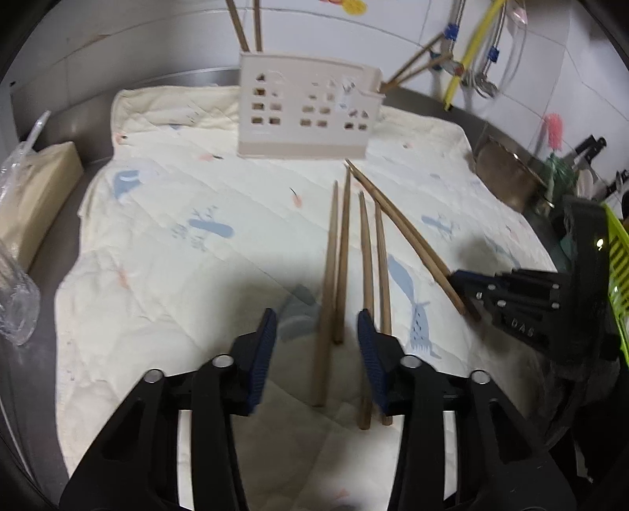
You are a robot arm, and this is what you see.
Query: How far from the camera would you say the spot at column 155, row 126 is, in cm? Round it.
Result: 27 cm
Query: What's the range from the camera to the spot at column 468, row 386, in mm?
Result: 61 mm
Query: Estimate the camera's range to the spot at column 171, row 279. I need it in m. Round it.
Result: 0.16 m
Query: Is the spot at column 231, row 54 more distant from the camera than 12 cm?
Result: yes
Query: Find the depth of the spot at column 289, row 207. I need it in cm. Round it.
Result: 24 cm
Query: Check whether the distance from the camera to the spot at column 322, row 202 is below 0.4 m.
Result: yes
